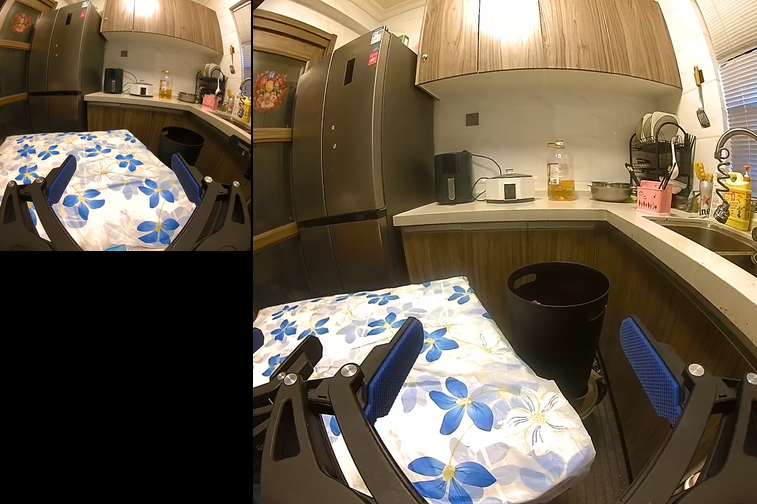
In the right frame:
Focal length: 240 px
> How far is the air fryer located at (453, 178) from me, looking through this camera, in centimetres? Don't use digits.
One hundred twenty-seven centimetres
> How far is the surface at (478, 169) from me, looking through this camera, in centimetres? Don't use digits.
One hundred forty-nine centimetres
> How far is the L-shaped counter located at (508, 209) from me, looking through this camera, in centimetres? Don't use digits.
Ninety-nine centimetres
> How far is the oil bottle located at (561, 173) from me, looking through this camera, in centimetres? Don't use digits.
One hundred twenty-four centimetres
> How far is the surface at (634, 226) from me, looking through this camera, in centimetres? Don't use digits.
Sixty-two centimetres
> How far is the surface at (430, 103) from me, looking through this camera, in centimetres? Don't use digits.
One hundred thirty-one centimetres
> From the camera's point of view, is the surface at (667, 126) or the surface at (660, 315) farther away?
The surface at (667, 126)
